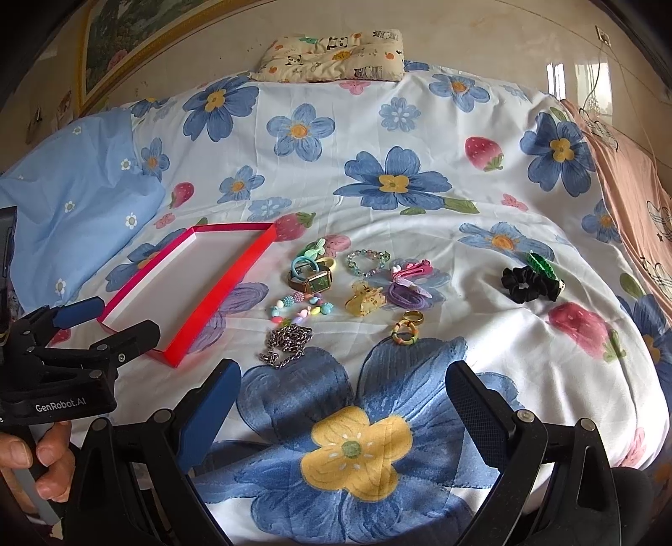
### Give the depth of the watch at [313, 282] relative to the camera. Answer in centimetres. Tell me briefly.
The watch at [313, 282] is at a depth of 32.4 cm.

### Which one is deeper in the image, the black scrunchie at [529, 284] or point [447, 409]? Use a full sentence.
When point [447, 409] and the black scrunchie at [529, 284] are compared by camera distance, the farther is the black scrunchie at [529, 284].

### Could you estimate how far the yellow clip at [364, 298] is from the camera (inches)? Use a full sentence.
Relative to the camera, the yellow clip at [364, 298] sits at a depth of 10.7 in.

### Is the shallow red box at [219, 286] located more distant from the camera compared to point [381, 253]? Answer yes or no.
No.

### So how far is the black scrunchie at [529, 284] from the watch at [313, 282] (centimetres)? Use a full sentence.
Between the black scrunchie at [529, 284] and the watch at [313, 282], the distance is 28.3 cm.

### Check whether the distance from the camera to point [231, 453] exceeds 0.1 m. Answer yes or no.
Yes.

